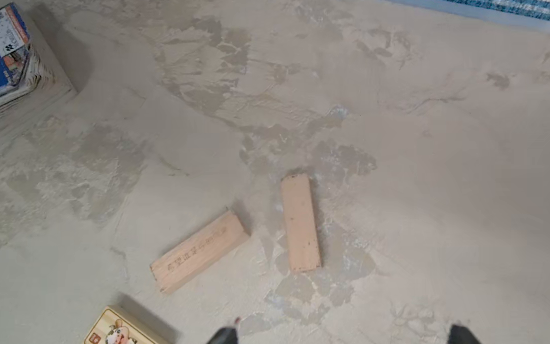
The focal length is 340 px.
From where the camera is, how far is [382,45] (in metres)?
0.340

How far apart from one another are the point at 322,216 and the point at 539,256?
0.598ft

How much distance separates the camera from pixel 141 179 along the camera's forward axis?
13.64 inches

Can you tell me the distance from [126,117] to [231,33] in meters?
0.134

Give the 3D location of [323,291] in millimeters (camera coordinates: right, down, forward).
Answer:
(41, 89, 277)

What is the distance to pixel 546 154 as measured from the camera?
0.268m

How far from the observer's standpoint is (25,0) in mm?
461

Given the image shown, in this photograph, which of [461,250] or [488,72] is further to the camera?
[488,72]

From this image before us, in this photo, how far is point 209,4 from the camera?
406 mm

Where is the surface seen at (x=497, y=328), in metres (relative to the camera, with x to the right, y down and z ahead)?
(0.171, 0.112, 0.238)

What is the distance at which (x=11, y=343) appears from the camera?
321 millimetres

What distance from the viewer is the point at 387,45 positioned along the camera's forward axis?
1.111 ft

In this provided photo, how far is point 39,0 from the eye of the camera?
457mm

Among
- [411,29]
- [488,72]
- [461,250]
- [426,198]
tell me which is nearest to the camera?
[461,250]

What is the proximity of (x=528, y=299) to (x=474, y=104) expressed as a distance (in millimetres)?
167

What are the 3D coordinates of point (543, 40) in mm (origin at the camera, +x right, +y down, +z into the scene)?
(279, -128, 303)

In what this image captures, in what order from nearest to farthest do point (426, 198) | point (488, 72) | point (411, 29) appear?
point (426, 198)
point (488, 72)
point (411, 29)

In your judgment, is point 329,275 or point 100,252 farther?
point 100,252

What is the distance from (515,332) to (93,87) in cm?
44.4

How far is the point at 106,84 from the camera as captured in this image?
39.3cm

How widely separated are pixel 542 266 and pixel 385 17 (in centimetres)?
27.3

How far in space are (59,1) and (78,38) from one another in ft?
0.214

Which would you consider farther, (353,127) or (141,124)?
(141,124)
